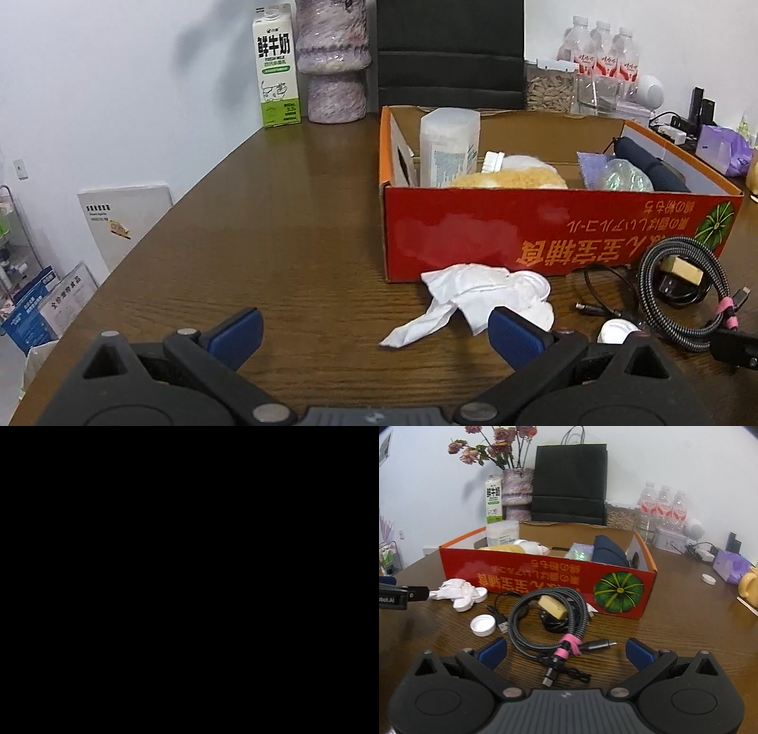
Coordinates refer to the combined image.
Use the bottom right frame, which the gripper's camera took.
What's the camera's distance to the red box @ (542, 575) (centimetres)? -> 22.2 cm
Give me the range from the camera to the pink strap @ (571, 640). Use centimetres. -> 16.1 cm
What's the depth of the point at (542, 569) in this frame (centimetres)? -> 21.8 cm
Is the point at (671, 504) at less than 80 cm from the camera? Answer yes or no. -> Yes
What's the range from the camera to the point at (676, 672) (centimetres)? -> 7.3 cm
